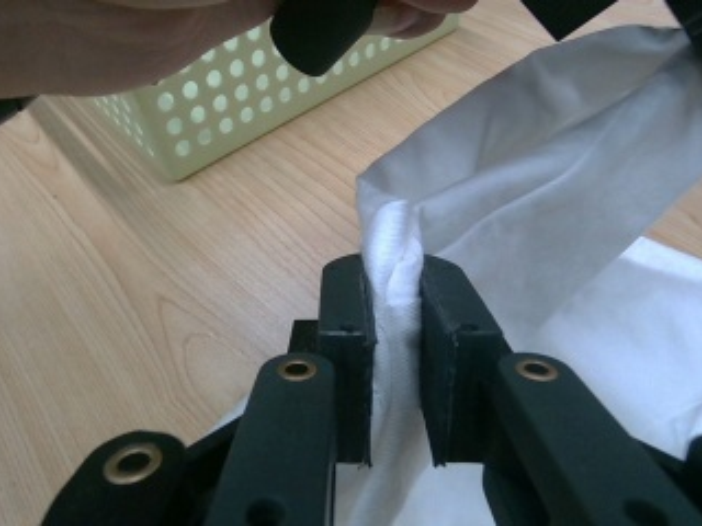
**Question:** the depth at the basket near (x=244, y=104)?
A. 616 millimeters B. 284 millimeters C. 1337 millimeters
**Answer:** B. 284 millimeters

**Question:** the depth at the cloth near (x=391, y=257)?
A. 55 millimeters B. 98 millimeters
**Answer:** B. 98 millimeters

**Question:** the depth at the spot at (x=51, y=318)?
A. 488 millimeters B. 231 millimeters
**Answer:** B. 231 millimeters

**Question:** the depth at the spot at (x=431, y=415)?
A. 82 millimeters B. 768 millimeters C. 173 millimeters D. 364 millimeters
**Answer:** A. 82 millimeters

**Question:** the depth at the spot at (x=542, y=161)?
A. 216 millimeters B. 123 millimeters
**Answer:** B. 123 millimeters

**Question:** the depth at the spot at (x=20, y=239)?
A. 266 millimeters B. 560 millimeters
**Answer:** A. 266 millimeters

